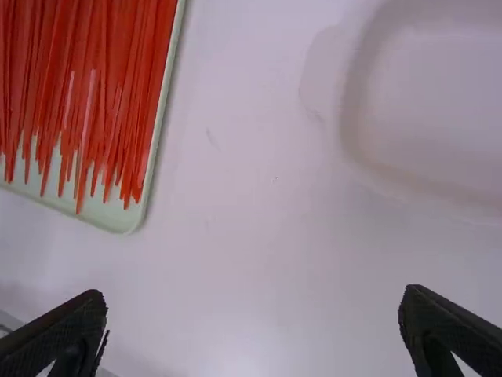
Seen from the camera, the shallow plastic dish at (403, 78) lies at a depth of 0.228 m.
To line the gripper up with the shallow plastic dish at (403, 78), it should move 0.112 m right and 0.049 m up.
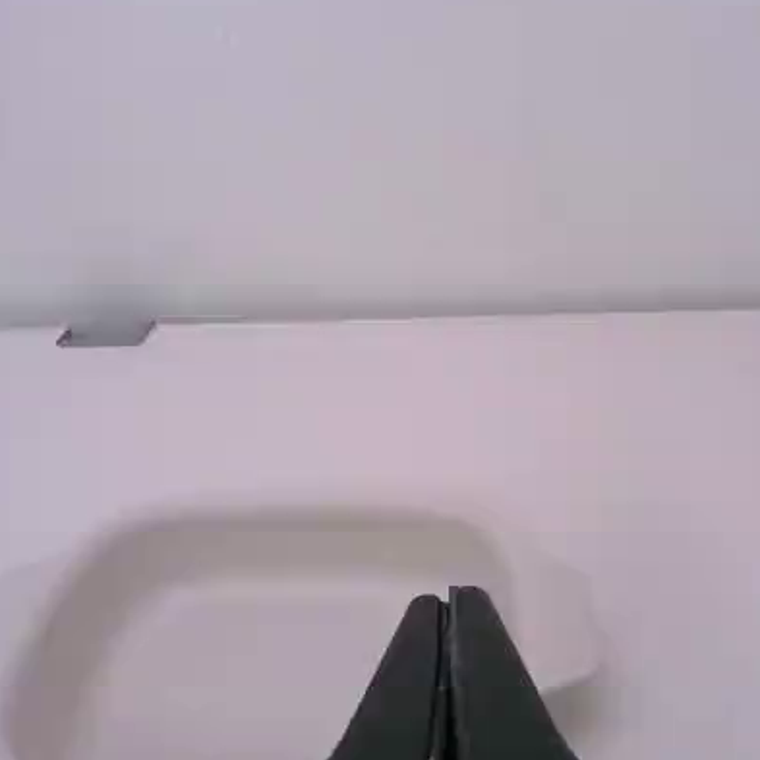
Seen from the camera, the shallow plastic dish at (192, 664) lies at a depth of 0.316 m.
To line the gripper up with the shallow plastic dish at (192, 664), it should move 0.107 m left and 0.182 m down.
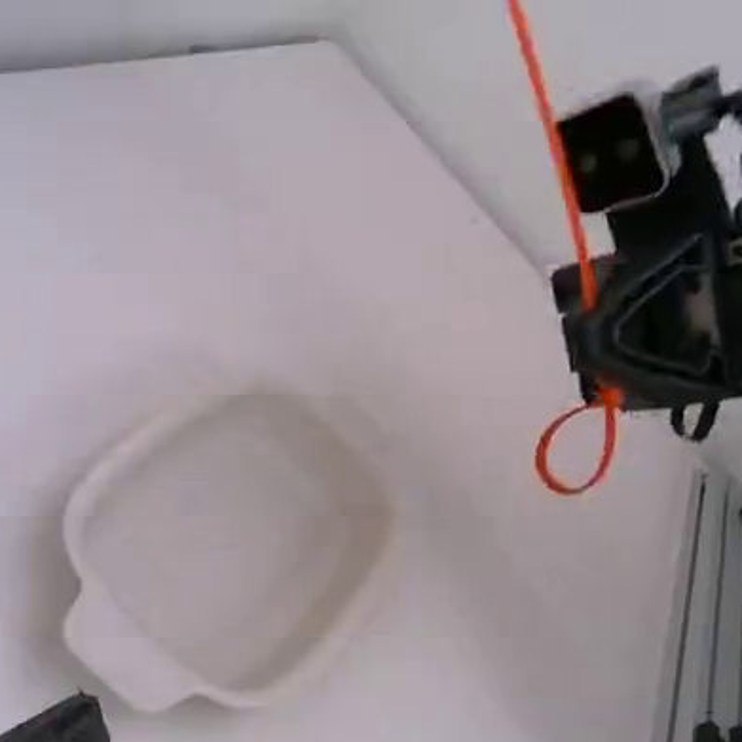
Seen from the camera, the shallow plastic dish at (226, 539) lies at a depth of 0.416 m.
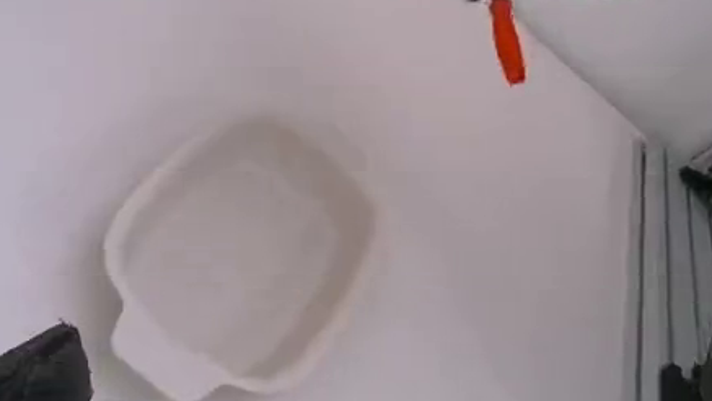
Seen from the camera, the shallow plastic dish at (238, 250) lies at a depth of 0.429 m.
